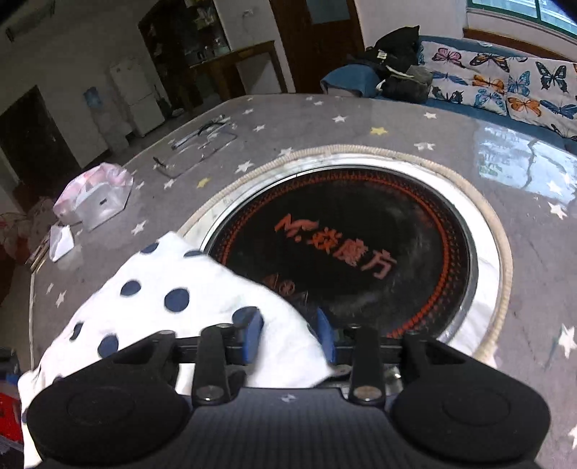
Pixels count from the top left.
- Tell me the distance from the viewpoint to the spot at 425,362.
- It's about 2.5in away.
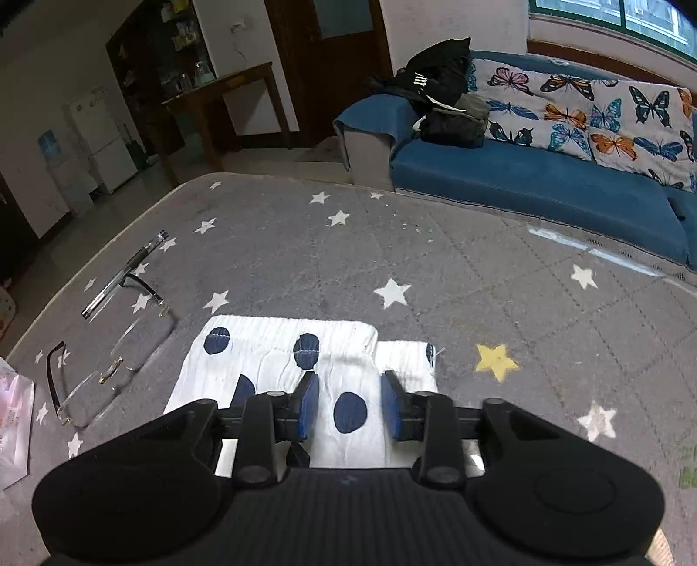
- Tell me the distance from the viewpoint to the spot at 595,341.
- It's about 6.2in away.
